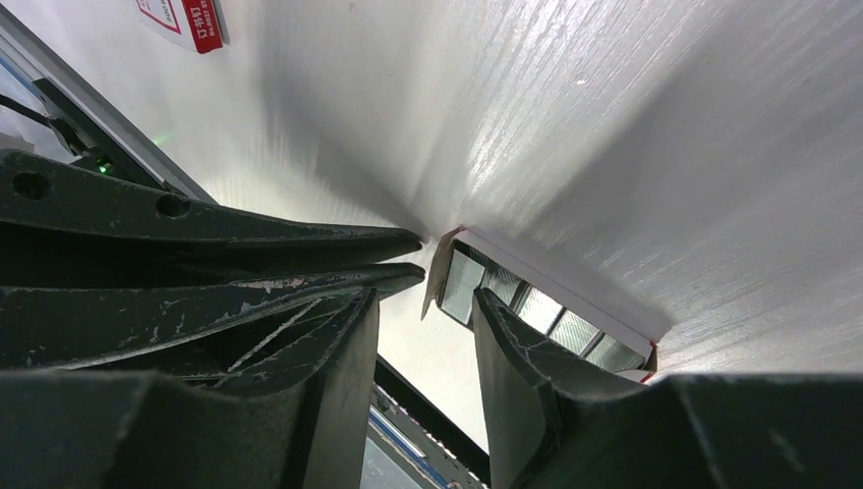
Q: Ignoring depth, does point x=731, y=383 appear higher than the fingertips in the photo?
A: no
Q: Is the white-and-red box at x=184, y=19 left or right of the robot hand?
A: left
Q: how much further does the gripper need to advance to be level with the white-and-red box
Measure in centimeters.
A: 8 centimetres
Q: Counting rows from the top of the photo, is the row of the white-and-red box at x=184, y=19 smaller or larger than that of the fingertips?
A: smaller
